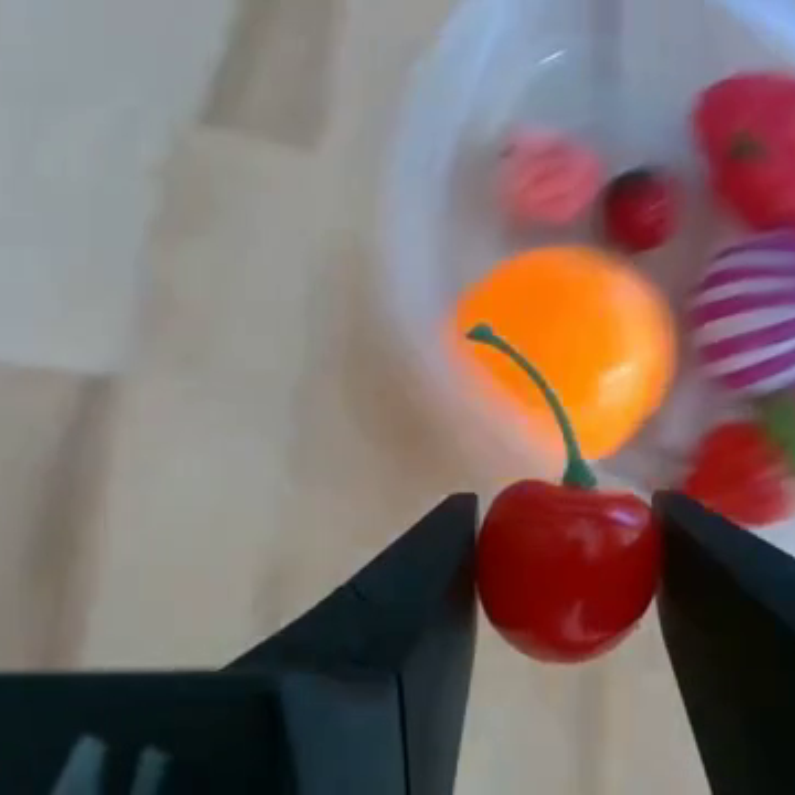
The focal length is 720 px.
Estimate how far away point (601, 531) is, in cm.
9.2
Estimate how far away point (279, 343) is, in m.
0.182
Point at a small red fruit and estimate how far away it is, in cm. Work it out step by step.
Location: (641, 195)
Edge pixels: (641, 168), (641, 250)
Size in pixels = 250 - 168 = 82 px
Real size ≈ 2.4 cm
Depth = focal length * real size / size in pixels = 720 * 2.4 / 82 = 21.1 cm
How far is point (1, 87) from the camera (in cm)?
16.7
